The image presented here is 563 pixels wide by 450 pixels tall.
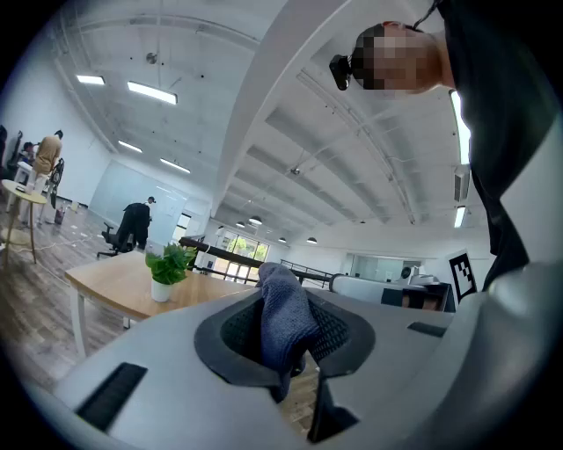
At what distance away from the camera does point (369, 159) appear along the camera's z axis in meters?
2.540

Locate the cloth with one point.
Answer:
[283, 324]

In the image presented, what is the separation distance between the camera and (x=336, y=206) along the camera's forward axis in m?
5.062

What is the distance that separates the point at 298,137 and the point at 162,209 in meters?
5.329

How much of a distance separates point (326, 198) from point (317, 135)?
2631mm

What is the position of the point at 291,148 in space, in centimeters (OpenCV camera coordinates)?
(25.0, -191.4, 304.3)

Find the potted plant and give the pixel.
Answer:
(168, 272)

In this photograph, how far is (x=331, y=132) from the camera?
225.2 centimetres

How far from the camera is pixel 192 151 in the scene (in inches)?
153.01

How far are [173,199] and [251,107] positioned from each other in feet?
17.723

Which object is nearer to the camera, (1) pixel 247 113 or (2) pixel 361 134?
(1) pixel 247 113

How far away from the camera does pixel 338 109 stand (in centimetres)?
156.4

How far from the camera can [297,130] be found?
2.453 metres

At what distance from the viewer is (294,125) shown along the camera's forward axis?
234.1 cm

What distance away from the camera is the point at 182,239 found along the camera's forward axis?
1129 mm

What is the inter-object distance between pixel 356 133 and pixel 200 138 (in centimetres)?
415.1

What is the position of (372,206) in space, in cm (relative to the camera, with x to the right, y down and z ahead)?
(316.1, -61.7, 408.6)

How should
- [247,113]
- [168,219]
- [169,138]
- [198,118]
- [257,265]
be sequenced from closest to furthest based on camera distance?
[247,113], [257,265], [198,118], [169,138], [168,219]

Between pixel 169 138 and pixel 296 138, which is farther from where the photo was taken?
pixel 169 138
